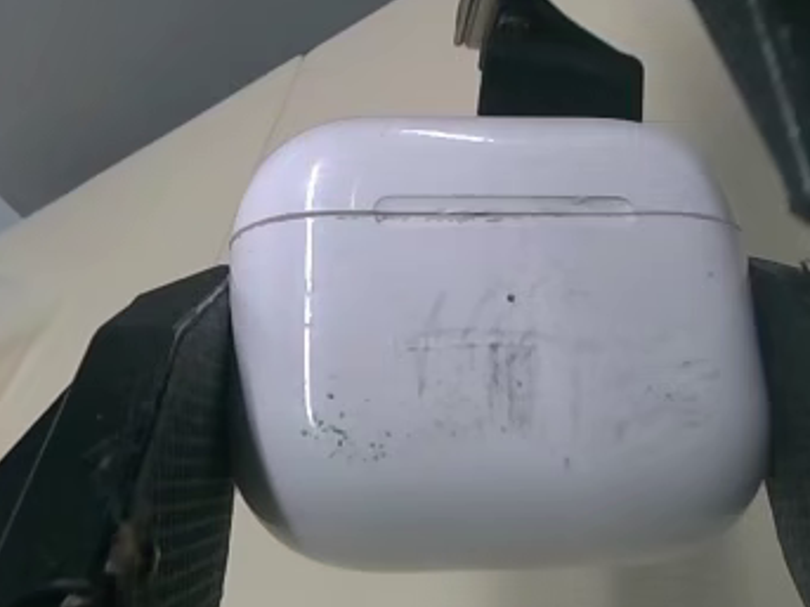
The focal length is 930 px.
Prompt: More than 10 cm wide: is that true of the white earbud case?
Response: no

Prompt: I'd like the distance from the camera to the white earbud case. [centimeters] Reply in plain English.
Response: 8.2 cm from the camera.

